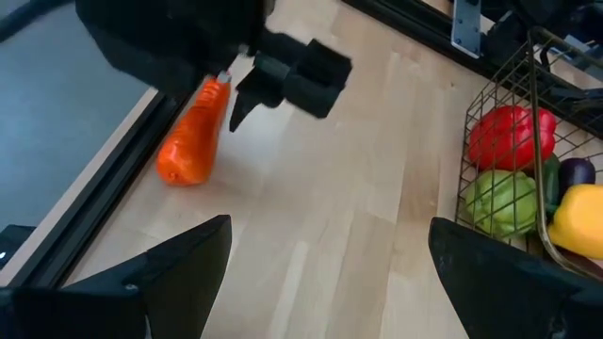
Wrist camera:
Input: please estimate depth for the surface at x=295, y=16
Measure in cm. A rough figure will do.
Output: 40 centimeters
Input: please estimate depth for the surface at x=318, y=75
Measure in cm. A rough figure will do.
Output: 19 centimeters
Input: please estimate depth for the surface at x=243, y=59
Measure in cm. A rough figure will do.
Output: 34 centimeters
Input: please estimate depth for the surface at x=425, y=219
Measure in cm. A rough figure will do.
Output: 32 centimeters
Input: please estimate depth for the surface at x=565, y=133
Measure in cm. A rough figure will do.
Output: 48 centimeters
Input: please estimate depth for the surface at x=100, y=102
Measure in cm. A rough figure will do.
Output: 110 centimeters
